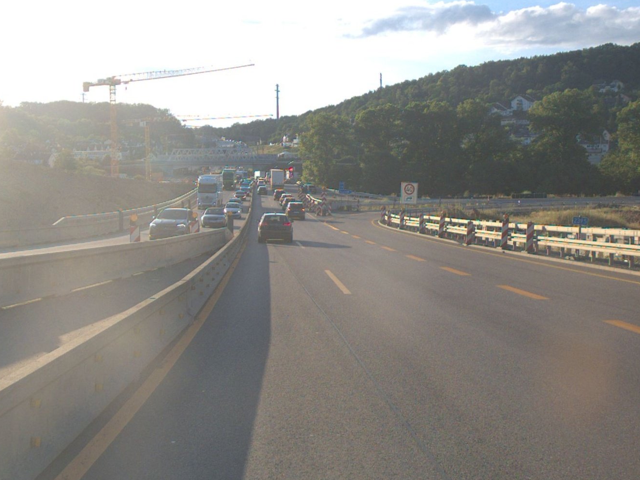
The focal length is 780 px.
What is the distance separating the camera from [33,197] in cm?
5547

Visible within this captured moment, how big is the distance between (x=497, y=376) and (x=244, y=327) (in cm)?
434

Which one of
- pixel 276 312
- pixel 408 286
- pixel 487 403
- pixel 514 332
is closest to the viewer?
pixel 487 403

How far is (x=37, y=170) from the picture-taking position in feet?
237

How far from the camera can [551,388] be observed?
7284mm

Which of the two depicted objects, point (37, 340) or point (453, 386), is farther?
point (37, 340)

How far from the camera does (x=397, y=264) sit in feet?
80.0

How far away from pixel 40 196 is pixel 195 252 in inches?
1414

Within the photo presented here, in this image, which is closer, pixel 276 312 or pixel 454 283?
pixel 276 312

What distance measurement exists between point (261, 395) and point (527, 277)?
47.9 ft

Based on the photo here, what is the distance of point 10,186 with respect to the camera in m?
53.9

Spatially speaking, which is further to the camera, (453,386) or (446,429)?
(453,386)

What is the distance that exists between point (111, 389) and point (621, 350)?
6058 millimetres

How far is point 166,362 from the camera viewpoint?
27.4 feet

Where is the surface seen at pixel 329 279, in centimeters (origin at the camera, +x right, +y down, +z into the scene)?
(23, 93, 1935)

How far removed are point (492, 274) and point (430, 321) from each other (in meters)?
9.81

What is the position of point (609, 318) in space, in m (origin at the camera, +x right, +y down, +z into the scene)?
(4.45, 1.15, 12.12)

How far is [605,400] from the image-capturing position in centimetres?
682

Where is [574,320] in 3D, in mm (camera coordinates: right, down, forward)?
(3875, 1168, 11994)

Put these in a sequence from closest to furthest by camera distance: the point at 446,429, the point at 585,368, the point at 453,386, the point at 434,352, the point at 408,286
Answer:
the point at 446,429, the point at 453,386, the point at 585,368, the point at 434,352, the point at 408,286

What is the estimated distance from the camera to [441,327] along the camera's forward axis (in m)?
11.3

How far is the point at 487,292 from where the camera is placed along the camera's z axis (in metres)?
16.2

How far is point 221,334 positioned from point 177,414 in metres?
4.18
